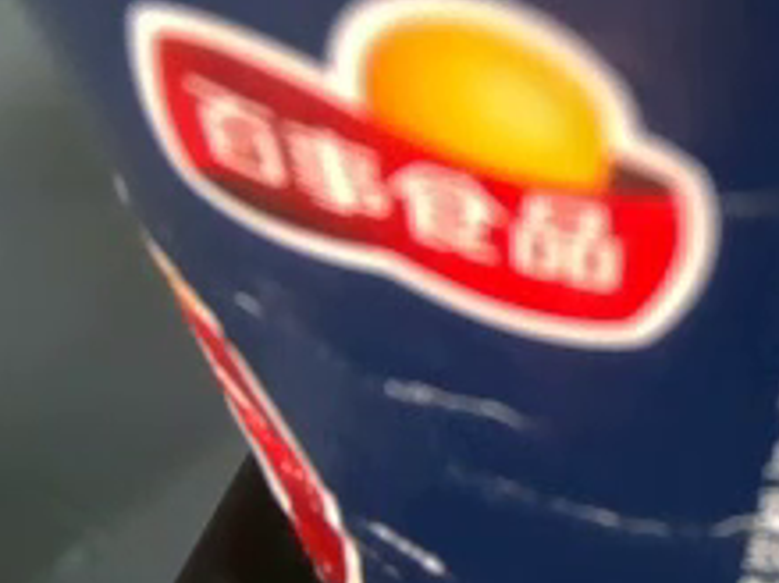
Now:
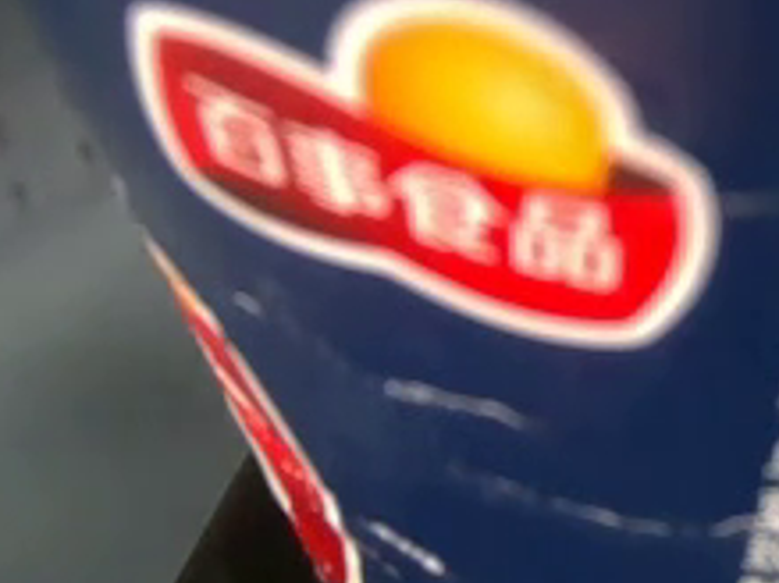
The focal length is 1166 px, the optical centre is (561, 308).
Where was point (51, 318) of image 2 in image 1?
[43, 62]
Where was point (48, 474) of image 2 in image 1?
[34, 224]
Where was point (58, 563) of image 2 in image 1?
[43, 316]
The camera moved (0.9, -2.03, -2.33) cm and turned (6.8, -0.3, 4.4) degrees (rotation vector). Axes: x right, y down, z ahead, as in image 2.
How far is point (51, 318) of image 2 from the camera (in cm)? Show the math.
Match in image 1: (43, 62)
Lens distortion: small
Without the rotation = (43, 62) rotated by (-6.8, 0.3, -4.4) degrees = (47, 243)
Shift in y = 243 - 318 = -75 px
Pixels from centre = 243 - 308 = -65 px
Depth = (focal length * move down - pixels from centre * move ahead) / shift = (1166 * (-2.03) - (-65) * (-2.33)) / (-75) = (-2366.98 - 151.45) / (-75) = -2518.43 / (-75) = 33.6 cm
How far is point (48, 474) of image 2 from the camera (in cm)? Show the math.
Match in image 1: (34, 224)
Lens distortion: small
Without the rotation = (34, 224) rotated by (-6.8, 0.3, -4.4) degrees = (41, 403)
Shift in y = 403 - 474 = -71 px
Pixels from centre = 403 - 308 = 95 px
Depth = (focal length * move down - pixels from centre * move ahead) / shift = (1166 * (-2.03) - 95 * (-2.33)) / (-71) = (-2366.98 - (-221.35)) / (-71) = -2145.63 / (-71) = 30.2 cm
